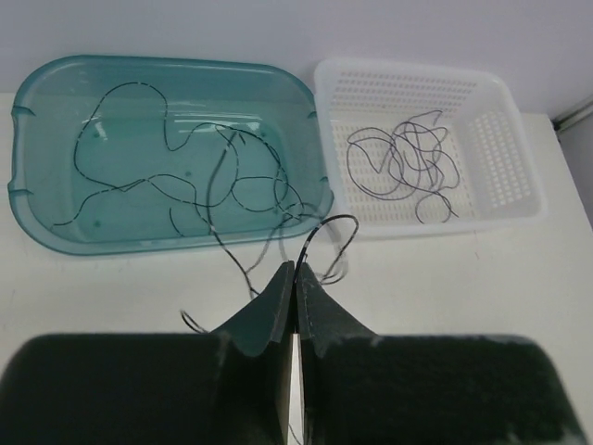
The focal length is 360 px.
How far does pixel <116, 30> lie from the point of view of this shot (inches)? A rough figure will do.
About 17 inches.
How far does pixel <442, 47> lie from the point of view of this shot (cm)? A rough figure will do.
I'd estimate 53 centimetres.
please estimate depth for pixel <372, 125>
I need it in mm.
Pixel <372, 125> sits about 624 millimetres away.
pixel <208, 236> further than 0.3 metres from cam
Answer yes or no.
Yes.
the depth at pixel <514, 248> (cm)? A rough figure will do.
Around 63 centimetres.
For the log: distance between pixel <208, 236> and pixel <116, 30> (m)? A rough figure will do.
approx 0.28 metres
